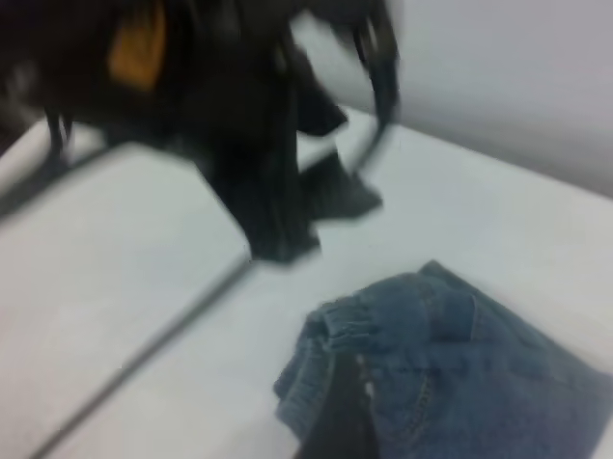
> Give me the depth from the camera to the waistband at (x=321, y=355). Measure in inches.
22 inches
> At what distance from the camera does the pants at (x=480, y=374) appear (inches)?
19 inches
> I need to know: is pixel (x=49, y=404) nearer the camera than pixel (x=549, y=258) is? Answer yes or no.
no
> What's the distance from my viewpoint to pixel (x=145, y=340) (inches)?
25 inches
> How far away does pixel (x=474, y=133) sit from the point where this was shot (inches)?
28 inches
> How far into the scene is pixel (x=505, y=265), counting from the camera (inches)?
22 inches
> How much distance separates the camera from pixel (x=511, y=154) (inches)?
27 inches
